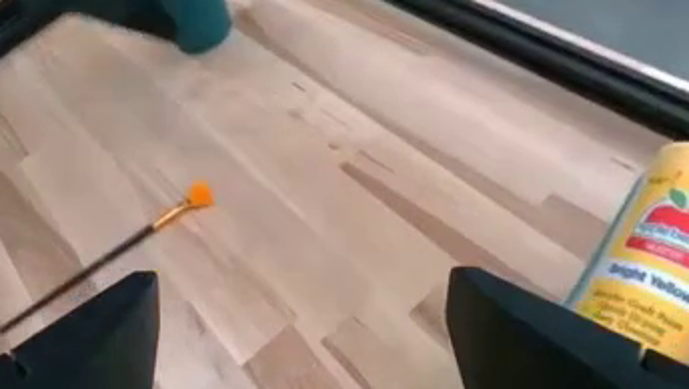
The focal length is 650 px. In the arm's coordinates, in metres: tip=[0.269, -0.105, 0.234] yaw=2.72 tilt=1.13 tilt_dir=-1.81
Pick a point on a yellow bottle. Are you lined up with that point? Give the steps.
Yellow bottle: pixel (661, 283)
Where the gripper would land if lowered straight down: below the picture
Offset right in the picture ≈ 0.093 m
Offset up in the picture ≈ 0.076 m
Picture right, in the arm's axes = (cos(yaw), sin(yaw)) = (cos(2.72), sin(2.72)) = (-0.912, 0.409)
Picture up, in the arm's axes = (-sin(yaw), cos(yaw)) = (-0.409, -0.912)
Move = offset right × picture right + offset up × picture up = 0.093 × (-0.912, 0.409) + 0.076 × (-0.409, -0.912) = (-0.116, -0.031) m
New position = tip + move = (0.269, -0.105) + (-0.116, -0.031) = (0.153, -0.136) m
Length of the move = √((-0.116)² + (-0.031)²) = 0.120 m
Lined up (within 0.02 m)? 0.120 ≥ 0.02, so no
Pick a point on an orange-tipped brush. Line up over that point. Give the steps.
Orange-tipped brush: pixel (197, 199)
Where the gripper would land if lowered straight down: below the picture
Offset right in the picture ≈ -0.142 m
Offset up in the picture ≈ 0.245 m
Picture right, in the arm's axes = (cos(yaw), sin(yaw)) = (cos(2.72), sin(2.72)) = (-0.912, 0.409)
Picture up, in the arm's axes = (-sin(yaw), cos(yaw)) = (-0.409, -0.912)
Move = offset right × picture right + offset up × picture up = -0.142 × (-0.912, 0.409) + 0.245 × (-0.409, -0.912) = (0.029, -0.282) m
New position = tip + move = (0.269, -0.105) + (0.029, -0.282) = (0.298, -0.387) m
Length of the move = √(0.029² + (-0.282)²) = 0.283 m
Lined up before moving (within 0.02 m)? 0.283 ≥ 0.02, so no
